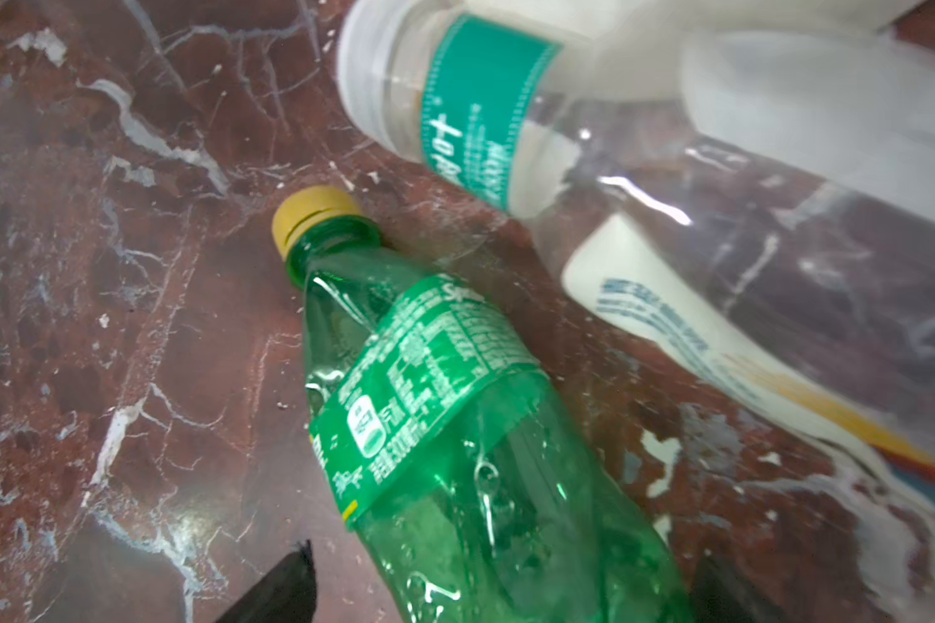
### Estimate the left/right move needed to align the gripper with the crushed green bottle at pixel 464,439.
Left: 0.6 cm.

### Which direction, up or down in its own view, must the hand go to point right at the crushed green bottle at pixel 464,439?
Up.

